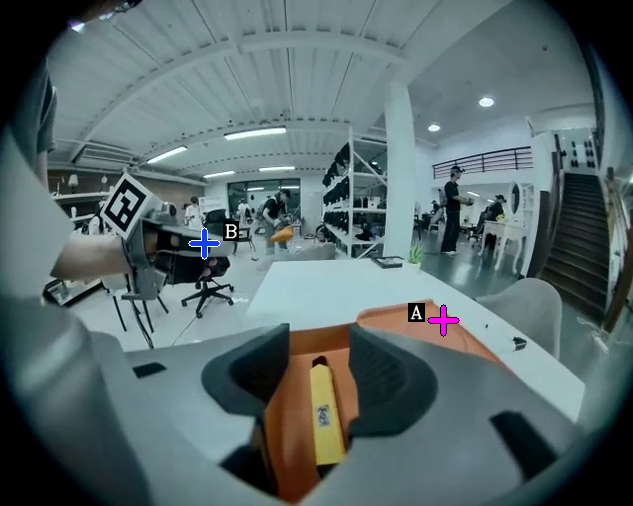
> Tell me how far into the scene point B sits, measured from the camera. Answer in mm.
169mm
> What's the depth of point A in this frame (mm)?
173mm
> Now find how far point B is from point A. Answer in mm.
355mm
